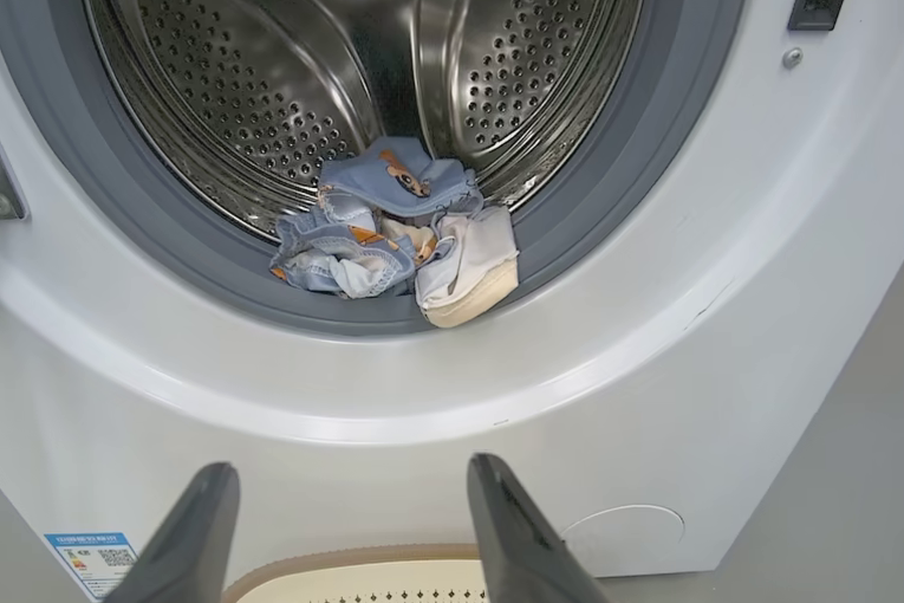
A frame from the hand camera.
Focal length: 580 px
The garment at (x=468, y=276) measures 5cm across.
